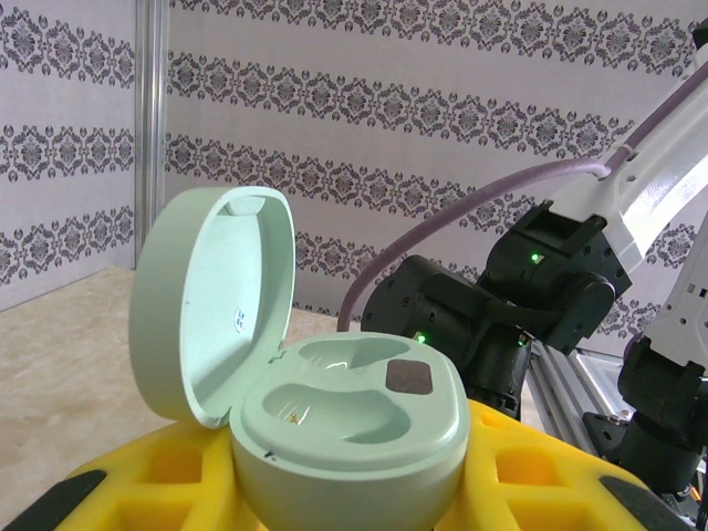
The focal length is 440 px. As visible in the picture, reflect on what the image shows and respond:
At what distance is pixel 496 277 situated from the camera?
12.54 inches

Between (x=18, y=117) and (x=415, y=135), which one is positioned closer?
(x=18, y=117)

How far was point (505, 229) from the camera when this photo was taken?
0.709m

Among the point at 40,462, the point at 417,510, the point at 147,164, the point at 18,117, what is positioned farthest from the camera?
the point at 147,164

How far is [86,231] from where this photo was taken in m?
0.695

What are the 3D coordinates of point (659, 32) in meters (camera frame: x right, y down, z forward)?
(0.432, -0.326, 0.594)

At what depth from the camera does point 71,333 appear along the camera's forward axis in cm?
54.7

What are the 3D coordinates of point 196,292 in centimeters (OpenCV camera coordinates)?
(-2.7, 0.4, 7.8)

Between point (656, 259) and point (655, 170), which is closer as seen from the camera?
point (655, 170)

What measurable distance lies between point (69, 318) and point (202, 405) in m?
0.618

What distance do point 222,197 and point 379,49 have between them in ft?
2.243

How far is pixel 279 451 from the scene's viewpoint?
6.0 centimetres

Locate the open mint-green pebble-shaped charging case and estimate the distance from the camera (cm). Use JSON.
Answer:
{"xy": [300, 377], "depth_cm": 8.2}

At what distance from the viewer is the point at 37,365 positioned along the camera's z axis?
476 mm

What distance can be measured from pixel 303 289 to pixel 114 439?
45.3cm

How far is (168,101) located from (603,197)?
2.352ft

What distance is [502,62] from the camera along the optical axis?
2.099 ft

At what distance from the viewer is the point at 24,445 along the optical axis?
1.220 feet
